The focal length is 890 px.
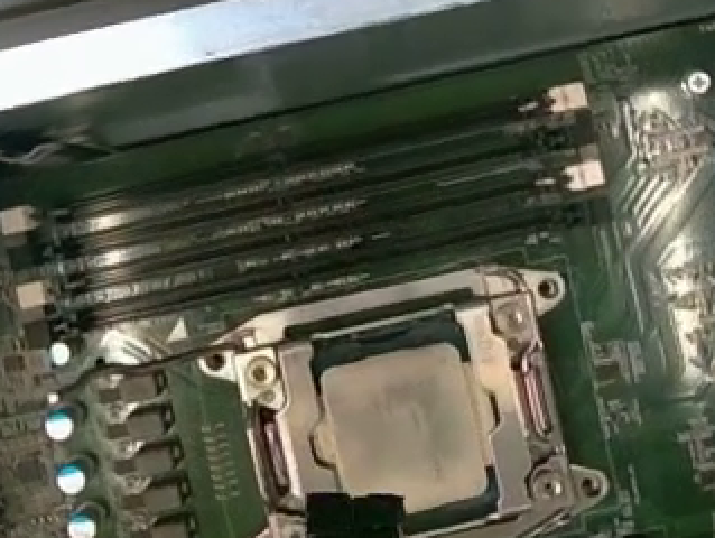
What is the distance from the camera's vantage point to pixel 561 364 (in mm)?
252

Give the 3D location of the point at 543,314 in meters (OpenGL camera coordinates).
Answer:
(0.051, -0.012, -0.251)

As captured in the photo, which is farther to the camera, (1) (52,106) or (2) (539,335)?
(2) (539,335)

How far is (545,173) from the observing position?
0.796ft

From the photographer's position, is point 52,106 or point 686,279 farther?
point 686,279

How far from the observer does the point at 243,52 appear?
3.81 inches

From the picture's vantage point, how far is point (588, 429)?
254 millimetres

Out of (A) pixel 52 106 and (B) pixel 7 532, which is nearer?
(A) pixel 52 106

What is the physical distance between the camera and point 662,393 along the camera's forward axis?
254mm

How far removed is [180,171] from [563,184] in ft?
0.339

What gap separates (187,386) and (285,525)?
0.046m

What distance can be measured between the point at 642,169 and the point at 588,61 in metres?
0.033

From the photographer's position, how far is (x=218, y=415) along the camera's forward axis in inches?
9.82

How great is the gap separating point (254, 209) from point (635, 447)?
124 millimetres

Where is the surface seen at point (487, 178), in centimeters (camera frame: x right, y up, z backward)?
(3.5, 2.5, -24.6)

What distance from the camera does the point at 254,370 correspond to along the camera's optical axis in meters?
0.245

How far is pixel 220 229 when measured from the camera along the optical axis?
0.803 feet

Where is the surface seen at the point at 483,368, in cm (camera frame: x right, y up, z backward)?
(3.3, -2.6, -24.4)

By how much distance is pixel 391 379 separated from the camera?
24.3 cm

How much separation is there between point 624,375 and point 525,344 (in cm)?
3.0
